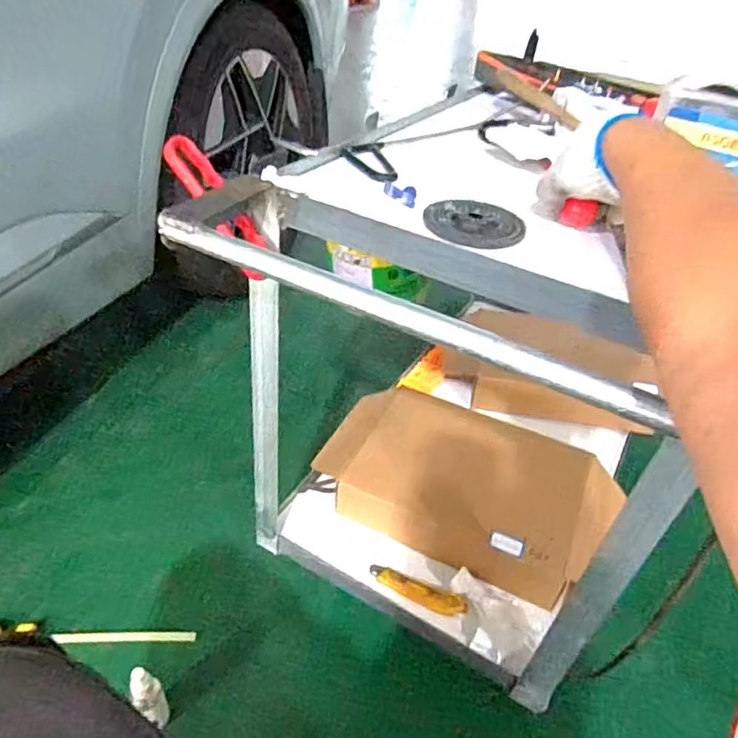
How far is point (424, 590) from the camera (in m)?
0.841
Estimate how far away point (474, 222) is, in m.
0.552
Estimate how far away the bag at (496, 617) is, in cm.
81.0
